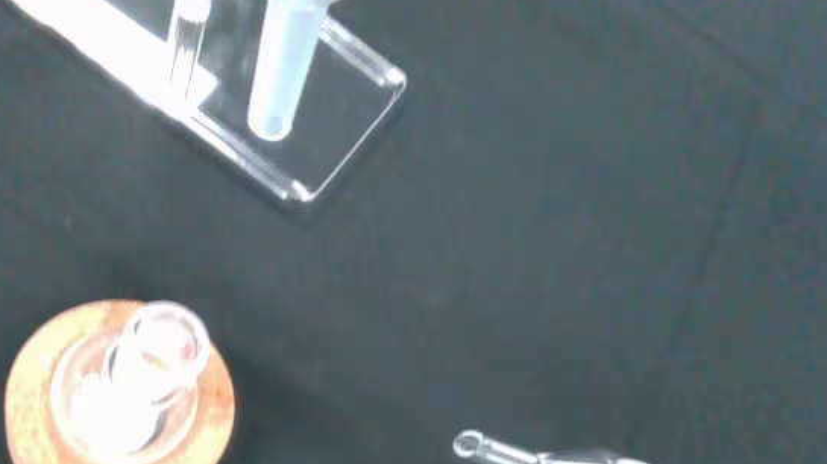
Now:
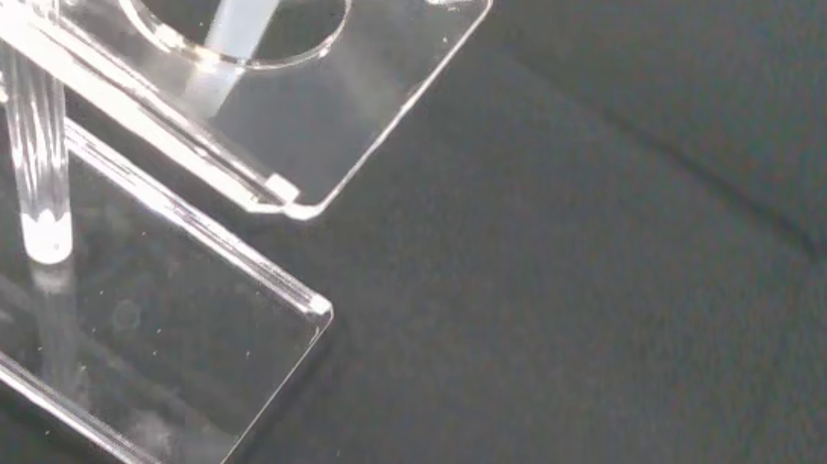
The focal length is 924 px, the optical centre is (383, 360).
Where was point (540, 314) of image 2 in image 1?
[561, 107]
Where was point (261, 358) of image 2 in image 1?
[351, 113]
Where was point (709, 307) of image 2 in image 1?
[690, 117]
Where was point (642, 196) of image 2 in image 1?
[637, 31]
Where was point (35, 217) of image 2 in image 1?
out of view
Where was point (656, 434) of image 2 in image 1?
[650, 202]
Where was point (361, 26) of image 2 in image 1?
out of view
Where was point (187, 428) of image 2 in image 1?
[298, 155]
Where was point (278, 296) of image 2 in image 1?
[361, 70]
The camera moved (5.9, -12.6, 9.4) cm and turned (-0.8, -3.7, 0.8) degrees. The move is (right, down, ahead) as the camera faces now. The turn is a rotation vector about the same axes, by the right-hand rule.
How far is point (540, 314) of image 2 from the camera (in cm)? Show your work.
Same point in image 1: (561, 107)
Lens distortion: small
With the camera's turn undone = (561, 107) rotated by (0.8, 3.7, -0.8) degrees = (621, 86)
Shift in y = 86 − 314 = -228 px
Pixels from centre = 86 − 360 = -274 px
Depth = (focal length × move down − pixels from centre × move ahead) ÷ shift = (924 × (-12.6) − (-274) × 9.4) ÷ (-228) = (-11642.4 − (-2575.6)) ÷ (-228) = -9066.8 ÷ (-228) = 39.8 cm
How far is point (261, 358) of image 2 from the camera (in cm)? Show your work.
Same point in image 1: (351, 113)
Lens distortion: small
With the camera's turn undone = (351, 113) rotated by (0.8, 3.7, -0.8) degrees = (407, 99)
Shift in y = 99 − 358 = -259 px
Pixels from centre = 99 − 360 = -261 px
Depth = (focal length × move down − pixels from centre × move ahead) ÷ shift = (924 × (-12.6) − (-261) × 9.4) ÷ (-259) = (-11642.4 − (-2453.4)) ÷ (-259) = -9189 ÷ (-259) = 35.5 cm
